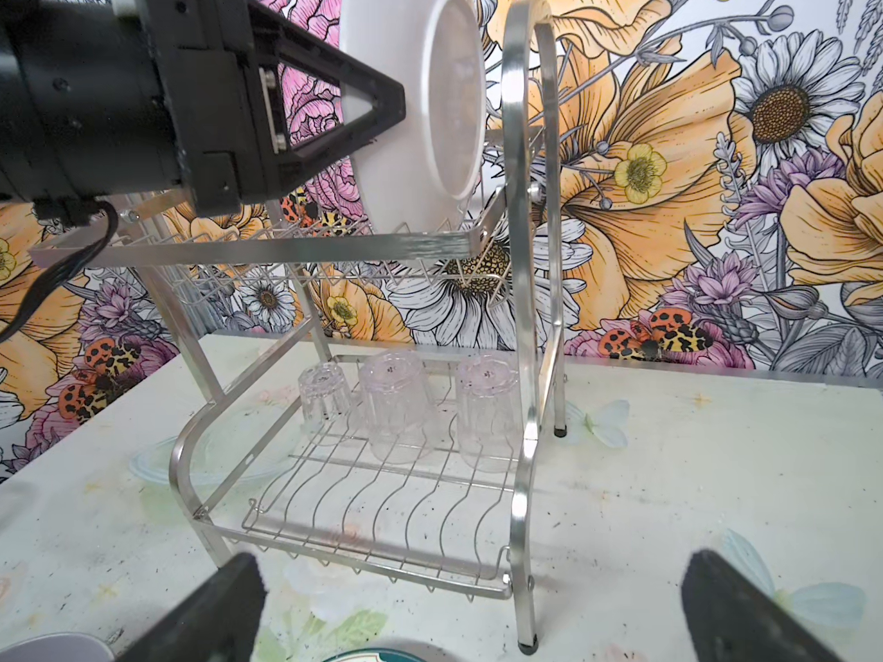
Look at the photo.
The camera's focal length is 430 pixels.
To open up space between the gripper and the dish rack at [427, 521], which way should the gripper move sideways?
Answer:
Right
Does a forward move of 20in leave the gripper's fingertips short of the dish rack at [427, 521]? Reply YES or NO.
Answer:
NO
